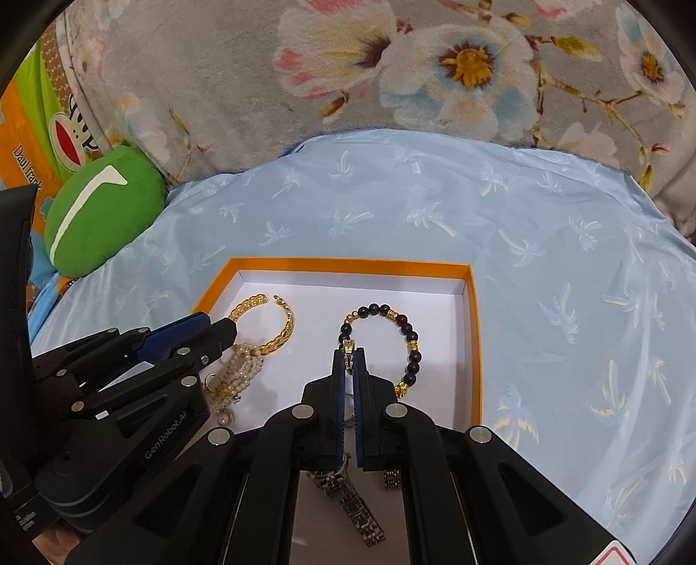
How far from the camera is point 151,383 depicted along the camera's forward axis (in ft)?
0.258

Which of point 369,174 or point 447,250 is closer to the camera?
point 447,250

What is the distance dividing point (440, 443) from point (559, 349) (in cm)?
15.4

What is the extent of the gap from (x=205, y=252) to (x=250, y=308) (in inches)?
5.34

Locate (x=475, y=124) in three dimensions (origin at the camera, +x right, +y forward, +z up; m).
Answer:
(0.174, 0.291, 0.233)

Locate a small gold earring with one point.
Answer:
(348, 348)

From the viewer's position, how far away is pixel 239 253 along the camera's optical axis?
0.287 metres

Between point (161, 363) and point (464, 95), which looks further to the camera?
point (464, 95)

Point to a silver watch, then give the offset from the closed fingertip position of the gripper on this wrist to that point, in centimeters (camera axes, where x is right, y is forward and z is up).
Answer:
(348, 500), offset (-0.2, -2.0, -7.1)

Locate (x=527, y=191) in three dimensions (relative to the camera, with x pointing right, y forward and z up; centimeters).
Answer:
(20.0, 24.0, 11.4)

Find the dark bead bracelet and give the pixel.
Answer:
(413, 343)

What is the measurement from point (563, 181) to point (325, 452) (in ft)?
1.212

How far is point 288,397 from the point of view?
165mm

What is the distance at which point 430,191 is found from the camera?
0.882ft

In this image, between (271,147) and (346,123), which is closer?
(346,123)

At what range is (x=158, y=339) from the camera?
123mm

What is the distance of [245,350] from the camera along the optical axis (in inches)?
7.47

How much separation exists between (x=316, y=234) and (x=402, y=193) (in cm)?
10.5

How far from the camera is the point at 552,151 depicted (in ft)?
0.901

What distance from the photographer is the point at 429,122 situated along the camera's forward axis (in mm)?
311
